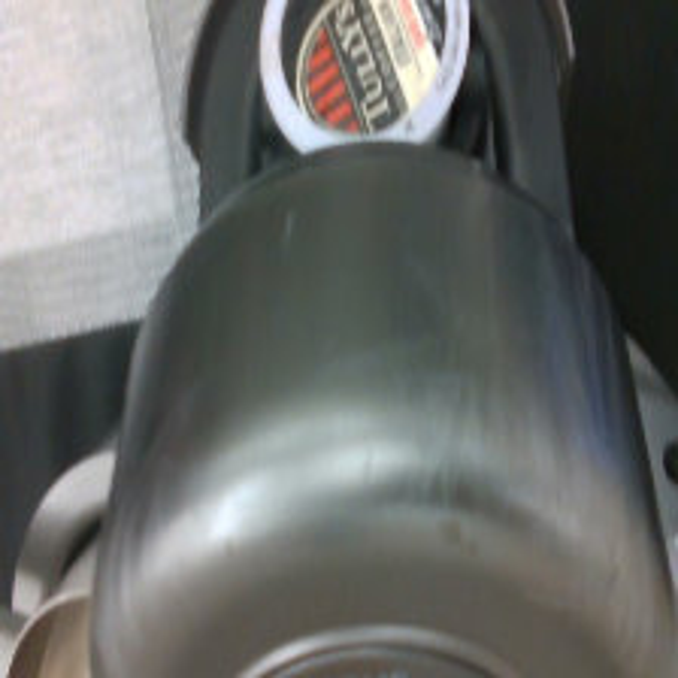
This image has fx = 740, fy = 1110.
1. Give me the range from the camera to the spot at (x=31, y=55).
48.5 cm or so.
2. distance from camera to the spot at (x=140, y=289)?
Approximately 50.2 cm.
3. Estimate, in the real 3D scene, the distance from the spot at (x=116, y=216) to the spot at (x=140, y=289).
Best guess: 3.5 cm.
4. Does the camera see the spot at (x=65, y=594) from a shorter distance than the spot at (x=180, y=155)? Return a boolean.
True
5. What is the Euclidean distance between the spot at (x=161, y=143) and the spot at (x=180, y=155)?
About 1.3 cm apart.
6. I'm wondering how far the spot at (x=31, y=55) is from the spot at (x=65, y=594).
roughly 26.2 cm
